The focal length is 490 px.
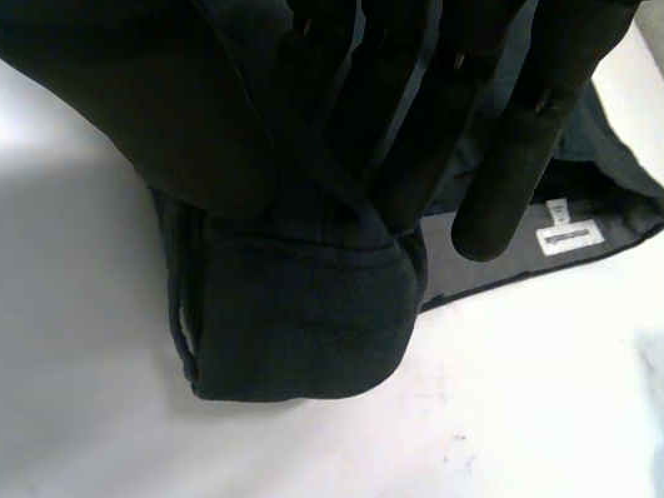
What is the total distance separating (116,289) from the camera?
14.8cm

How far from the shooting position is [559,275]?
301mm

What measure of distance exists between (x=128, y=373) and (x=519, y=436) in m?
0.18

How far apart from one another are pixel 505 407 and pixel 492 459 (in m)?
0.03

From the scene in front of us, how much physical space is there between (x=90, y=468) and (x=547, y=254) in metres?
0.25

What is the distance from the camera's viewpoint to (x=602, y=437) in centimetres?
27.4

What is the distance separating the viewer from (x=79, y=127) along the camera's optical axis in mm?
155

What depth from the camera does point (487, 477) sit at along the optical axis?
0.704ft

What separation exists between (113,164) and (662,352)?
37.3cm

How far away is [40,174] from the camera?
0.14 meters

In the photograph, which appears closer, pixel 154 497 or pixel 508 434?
pixel 154 497

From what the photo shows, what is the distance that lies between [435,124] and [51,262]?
0.11 m

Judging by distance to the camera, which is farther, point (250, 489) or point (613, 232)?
point (613, 232)

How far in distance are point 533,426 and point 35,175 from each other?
0.24 meters

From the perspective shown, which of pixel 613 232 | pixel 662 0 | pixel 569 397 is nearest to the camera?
pixel 569 397

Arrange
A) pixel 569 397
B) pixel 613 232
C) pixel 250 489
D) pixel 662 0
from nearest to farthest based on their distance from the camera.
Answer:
pixel 250 489 → pixel 569 397 → pixel 613 232 → pixel 662 0

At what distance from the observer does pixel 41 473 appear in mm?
124

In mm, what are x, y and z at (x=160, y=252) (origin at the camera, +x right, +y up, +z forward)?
(-55, -1, 158)

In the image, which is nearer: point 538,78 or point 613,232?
point 538,78

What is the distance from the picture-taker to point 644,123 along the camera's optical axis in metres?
0.49

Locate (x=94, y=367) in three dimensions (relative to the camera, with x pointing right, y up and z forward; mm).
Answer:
(-67, -33, 138)

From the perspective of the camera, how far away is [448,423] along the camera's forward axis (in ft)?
0.69

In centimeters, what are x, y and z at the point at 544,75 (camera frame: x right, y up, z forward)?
(5.1, 4.1, 11.6)
